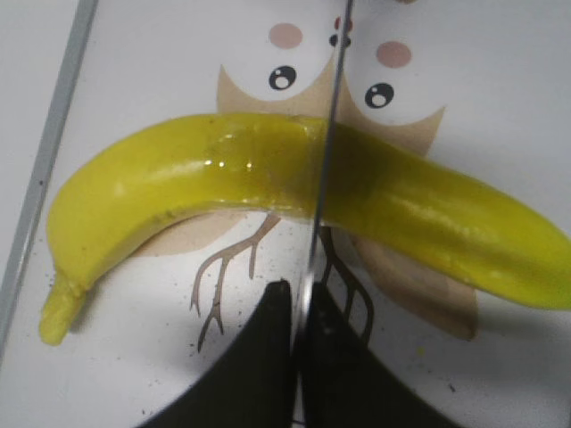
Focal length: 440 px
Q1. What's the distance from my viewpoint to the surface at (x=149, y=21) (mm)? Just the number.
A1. 173

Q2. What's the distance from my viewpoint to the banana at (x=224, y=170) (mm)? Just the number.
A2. 133

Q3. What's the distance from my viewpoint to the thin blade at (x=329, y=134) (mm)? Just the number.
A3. 132

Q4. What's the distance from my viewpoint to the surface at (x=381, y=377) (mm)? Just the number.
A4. 75

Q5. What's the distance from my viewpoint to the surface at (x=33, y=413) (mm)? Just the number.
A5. 163

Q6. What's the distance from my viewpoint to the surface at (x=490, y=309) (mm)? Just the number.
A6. 155

